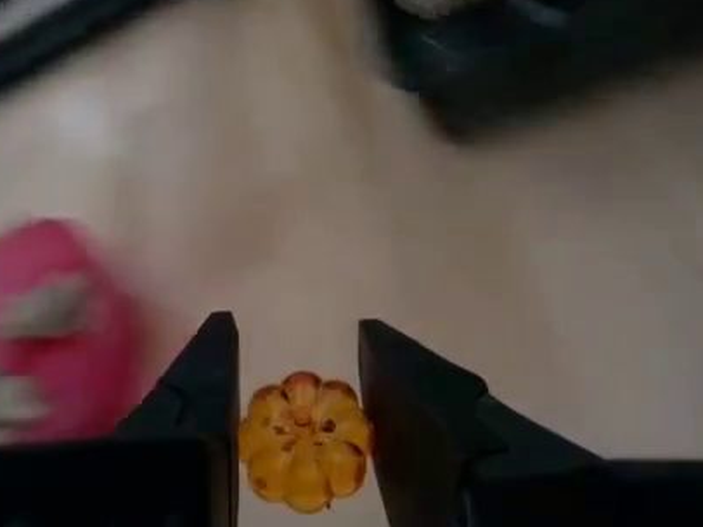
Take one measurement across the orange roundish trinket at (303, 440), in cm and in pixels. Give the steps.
Physical size ≈ 2.0 cm
Edges: (279, 383), (331, 506)
Size in the image = √((331 − 279)² + (506 − 383)²) = 134 px
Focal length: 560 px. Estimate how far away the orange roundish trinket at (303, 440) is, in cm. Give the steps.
Distance from the camera = focal length × physical size / size in the image = 560 × 2.0 / 134 = 8.4 cm
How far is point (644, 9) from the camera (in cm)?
18.1
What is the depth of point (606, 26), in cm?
18.5
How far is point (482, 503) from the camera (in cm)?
5.6
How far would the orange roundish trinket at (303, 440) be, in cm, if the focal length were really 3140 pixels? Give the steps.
Distance from the camera = focal length × physical size / size in the image = 3140 × 2.0 / 134 = 46.9 cm
